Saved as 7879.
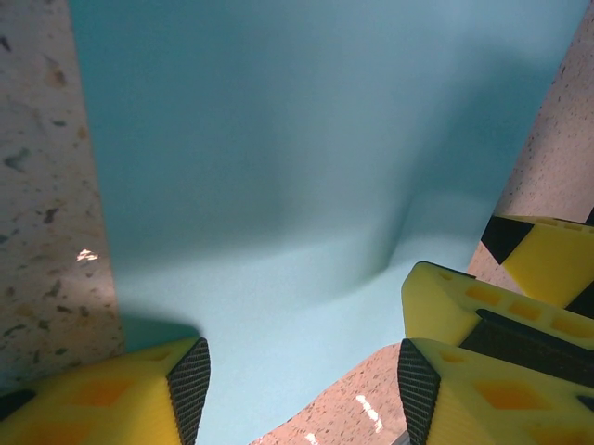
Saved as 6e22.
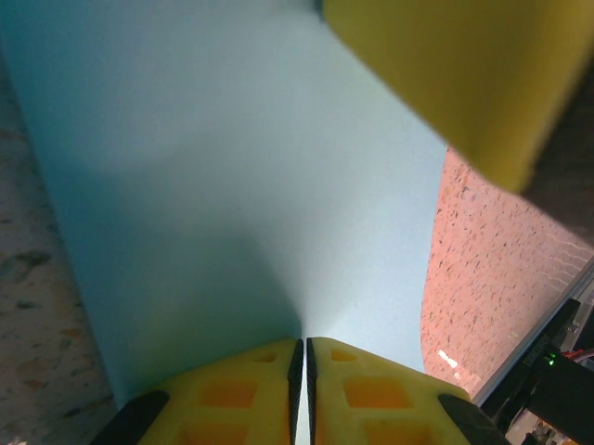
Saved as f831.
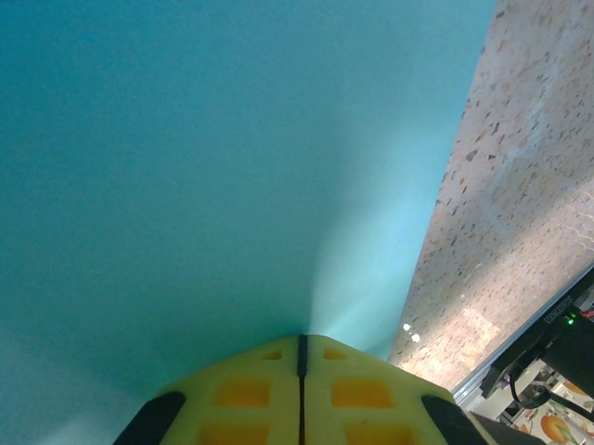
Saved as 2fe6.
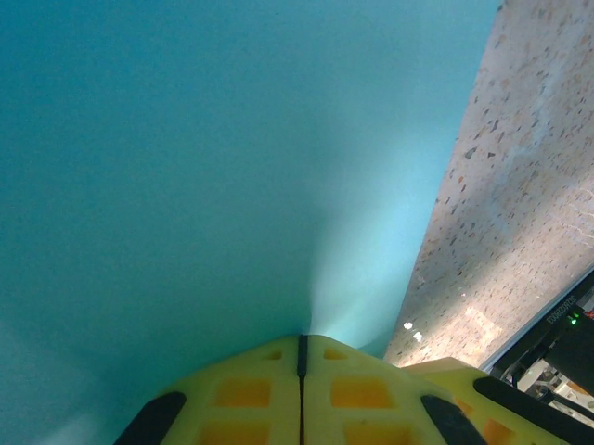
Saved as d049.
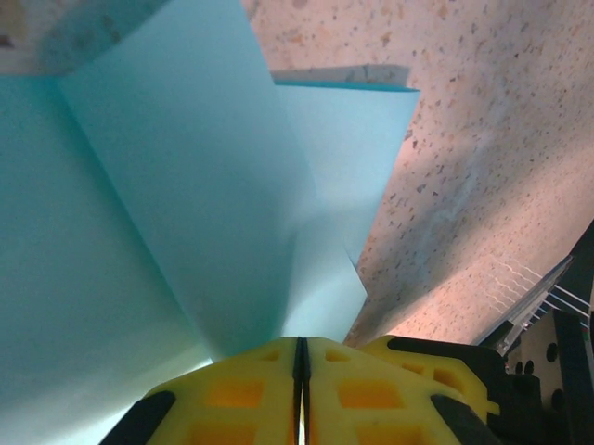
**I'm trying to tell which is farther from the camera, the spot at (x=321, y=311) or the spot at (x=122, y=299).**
The spot at (x=321, y=311)

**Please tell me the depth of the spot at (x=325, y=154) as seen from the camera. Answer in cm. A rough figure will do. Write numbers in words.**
Eight centimetres

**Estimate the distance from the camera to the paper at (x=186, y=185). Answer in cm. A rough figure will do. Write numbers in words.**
Six centimetres

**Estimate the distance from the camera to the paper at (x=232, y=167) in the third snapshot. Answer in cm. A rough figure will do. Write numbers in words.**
Six centimetres

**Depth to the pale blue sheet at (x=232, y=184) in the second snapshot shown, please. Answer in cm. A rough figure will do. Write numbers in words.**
Six centimetres

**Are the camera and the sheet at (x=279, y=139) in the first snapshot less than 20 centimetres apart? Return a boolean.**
True

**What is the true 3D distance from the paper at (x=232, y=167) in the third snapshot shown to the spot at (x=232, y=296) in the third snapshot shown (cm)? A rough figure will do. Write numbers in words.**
Three centimetres

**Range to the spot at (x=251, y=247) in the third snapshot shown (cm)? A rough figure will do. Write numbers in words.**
Seven centimetres

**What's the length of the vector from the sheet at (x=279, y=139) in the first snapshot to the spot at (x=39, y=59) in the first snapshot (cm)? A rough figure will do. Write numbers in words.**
Five centimetres

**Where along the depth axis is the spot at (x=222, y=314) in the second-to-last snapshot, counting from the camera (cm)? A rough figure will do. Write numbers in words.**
Seven centimetres

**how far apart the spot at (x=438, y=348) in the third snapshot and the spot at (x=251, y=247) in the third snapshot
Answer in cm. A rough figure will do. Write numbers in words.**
Fifteen centimetres

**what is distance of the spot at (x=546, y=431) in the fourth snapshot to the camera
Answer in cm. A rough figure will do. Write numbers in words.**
Nine centimetres

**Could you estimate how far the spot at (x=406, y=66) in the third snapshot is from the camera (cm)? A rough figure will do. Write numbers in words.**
Six centimetres

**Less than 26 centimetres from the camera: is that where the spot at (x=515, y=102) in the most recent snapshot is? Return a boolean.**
True

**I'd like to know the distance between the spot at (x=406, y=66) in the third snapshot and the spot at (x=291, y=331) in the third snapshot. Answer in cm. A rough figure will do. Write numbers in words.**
Six centimetres

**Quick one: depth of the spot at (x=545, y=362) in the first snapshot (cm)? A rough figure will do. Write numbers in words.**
Nine centimetres

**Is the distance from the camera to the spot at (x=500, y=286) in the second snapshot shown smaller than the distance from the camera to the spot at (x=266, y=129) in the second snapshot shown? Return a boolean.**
False

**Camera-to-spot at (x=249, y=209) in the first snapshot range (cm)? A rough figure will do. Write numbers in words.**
Eight centimetres

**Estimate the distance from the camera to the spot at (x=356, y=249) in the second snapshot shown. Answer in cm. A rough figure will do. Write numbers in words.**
Nine centimetres

